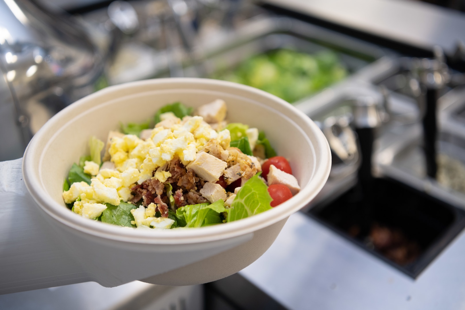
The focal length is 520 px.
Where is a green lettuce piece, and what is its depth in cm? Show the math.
Position in the image: (201, 213)
Opposite edges: (178, 217), (226, 210)
Size in pixels = √((226 - 178)² + (217 - 210)²) = 49 px
Real size ≈ 3.1 cm
Depth = focal length · real size / size in pixels = 520 · 3.1 / 49 = 32.9 cm
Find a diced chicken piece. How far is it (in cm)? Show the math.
Position in the image: (207, 167)
Opposite edges: (191, 162), (224, 171)
Size in pixels = √((224 - 191)² + (171 - 162)²) = 34 px
Real size ≈ 2.2 cm
Depth = focal length · real size / size in pixels = 520 · 2.2 / 34 = 33.6 cm
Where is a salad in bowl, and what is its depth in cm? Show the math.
Position in the image: (179, 171)
Opposite edges: (64, 182), (289, 164)
Size in pixels = √((289 - 64)² + (182 - 164)²) = 226 px
Real size ≈ 14.9 cm
Depth = focal length · real size / size in pixels = 520 · 14.9 / 226 = 34.3 cm
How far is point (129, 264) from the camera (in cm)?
29.6
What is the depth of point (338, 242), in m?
0.50
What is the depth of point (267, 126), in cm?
38.6
